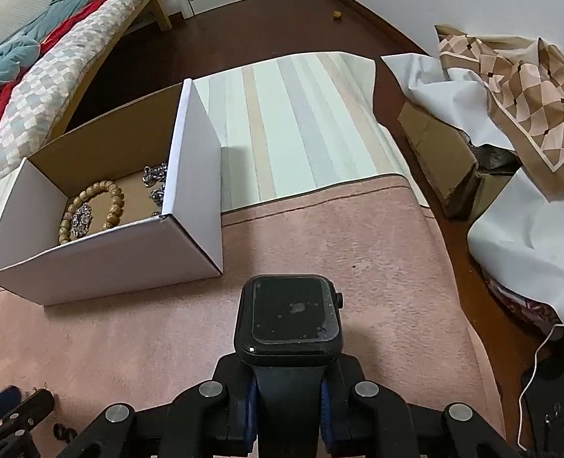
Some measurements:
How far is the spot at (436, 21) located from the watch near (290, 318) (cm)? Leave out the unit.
106.5
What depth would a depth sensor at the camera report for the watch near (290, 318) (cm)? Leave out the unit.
9.2
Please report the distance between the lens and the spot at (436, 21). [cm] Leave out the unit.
73.1
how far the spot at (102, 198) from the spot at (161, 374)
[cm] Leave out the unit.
16.6
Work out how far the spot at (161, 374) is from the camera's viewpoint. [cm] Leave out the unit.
15.7
